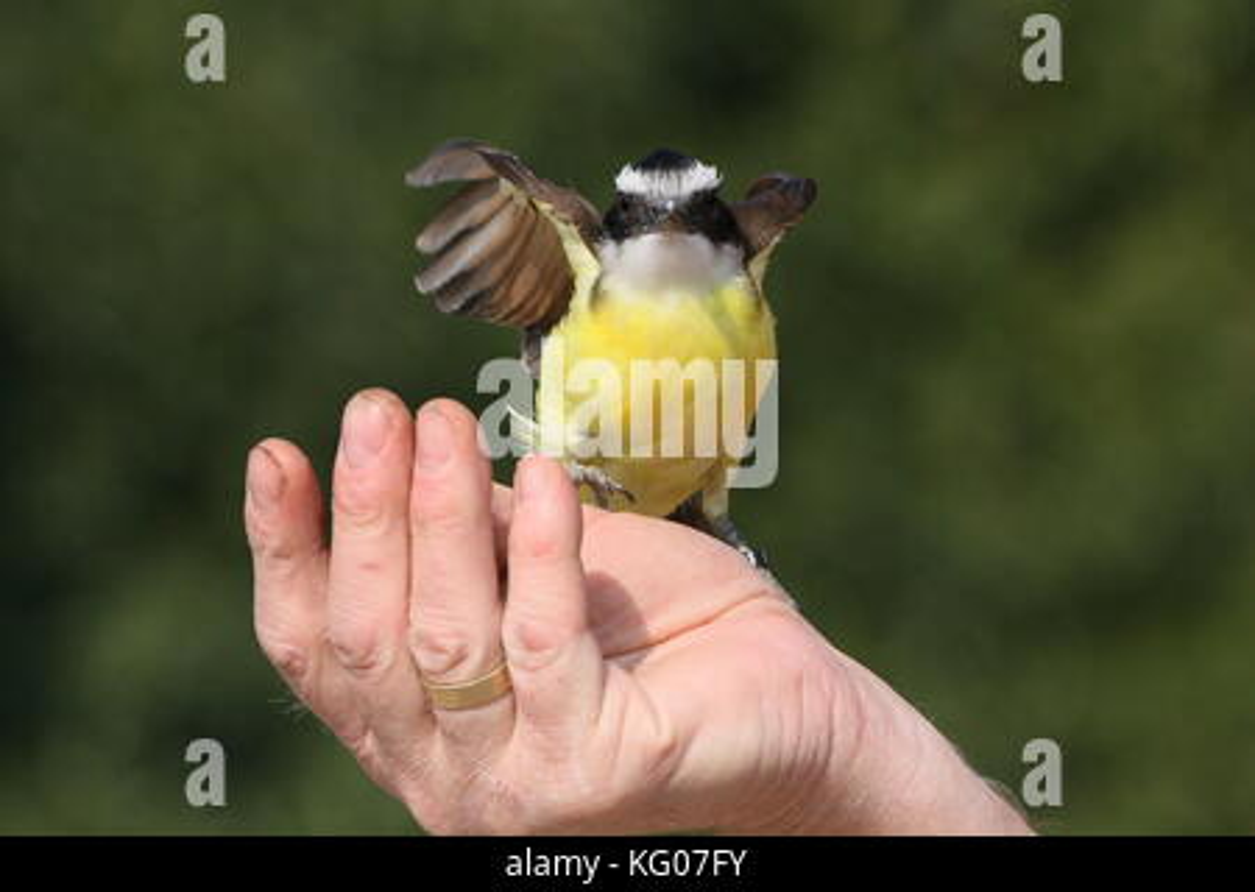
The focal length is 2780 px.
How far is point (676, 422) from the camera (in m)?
0.83
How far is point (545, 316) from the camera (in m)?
0.88
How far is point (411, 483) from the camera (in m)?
0.60
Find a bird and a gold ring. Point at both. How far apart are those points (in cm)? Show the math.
Bird: pixel (617, 308), depth ≈ 82.7 cm
Gold ring: pixel (469, 689), depth ≈ 59.8 cm
Difference in the image plane ≈ 9.8 cm
Depth difference = 82.7 - 59.8 = 22.9 cm
Distance = sqrt(difference in the image plane^2 + depth difference^2) = sqrt(9.8^2 + 22.9^2) = 24.9 cm
